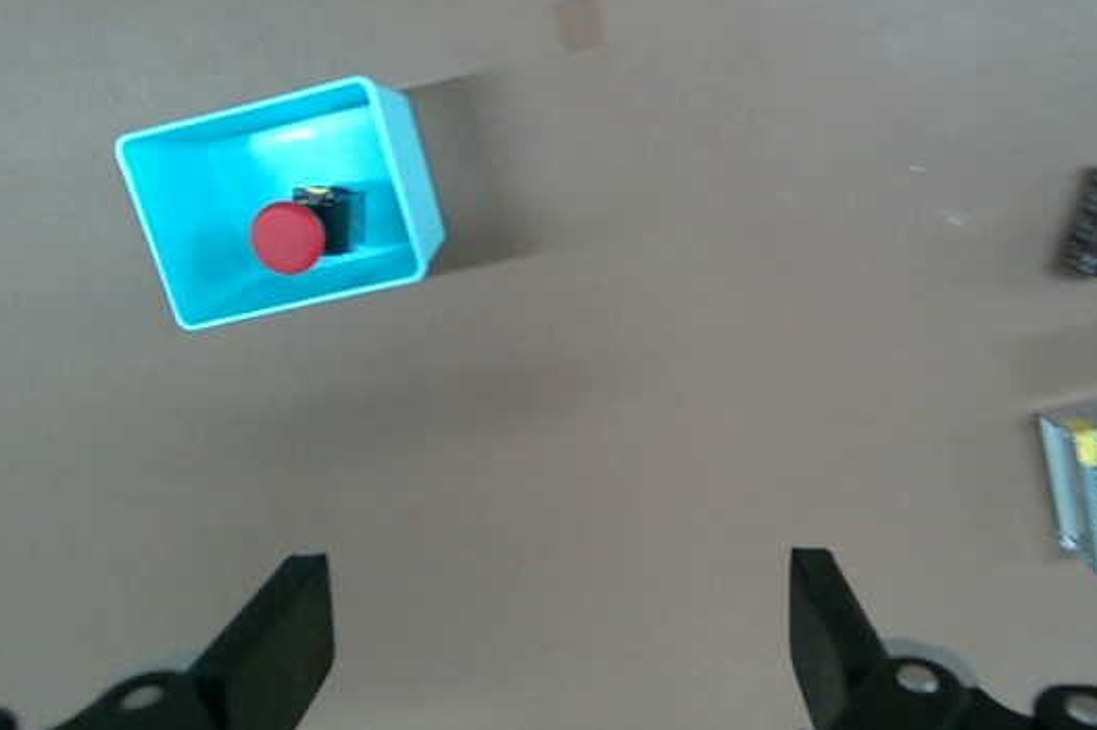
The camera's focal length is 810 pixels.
### Suppose the photo fades out column by column, beginning on the right. Is the red button at column 286, row 228 gone before the middle of the picture? Answer in JSON.
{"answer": "no"}

### Going by the picture, should the red button at column 286, row 228 be shifted left or right to make it more off-centre? Answer in JSON.
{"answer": "left"}

